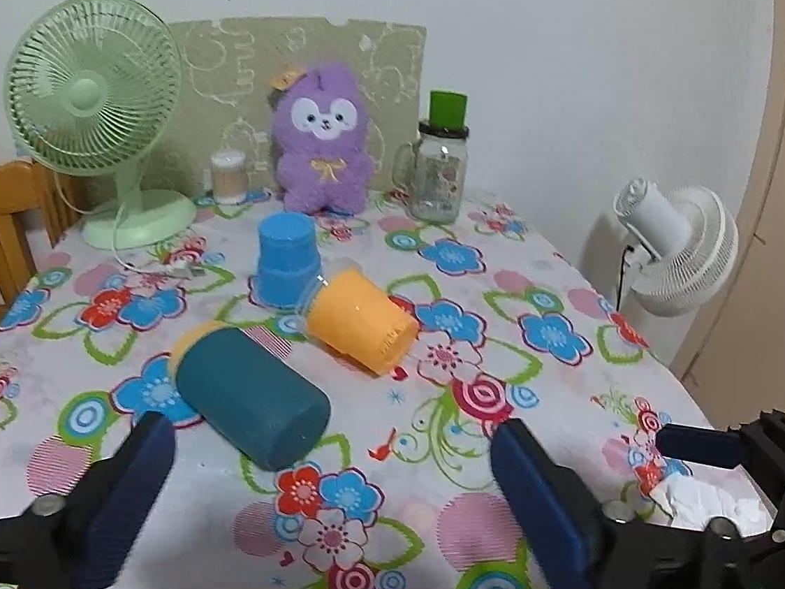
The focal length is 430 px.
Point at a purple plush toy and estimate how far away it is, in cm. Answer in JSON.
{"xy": [319, 127], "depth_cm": 56.1}
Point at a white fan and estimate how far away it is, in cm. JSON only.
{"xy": [688, 235], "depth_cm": 60.6}
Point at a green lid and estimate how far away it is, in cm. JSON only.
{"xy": [448, 105], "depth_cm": 51.6}
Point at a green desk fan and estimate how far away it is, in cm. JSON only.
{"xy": [94, 77], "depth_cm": 36.0}
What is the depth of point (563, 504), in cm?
7.5
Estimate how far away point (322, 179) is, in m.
0.578
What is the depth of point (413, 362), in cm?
36.2
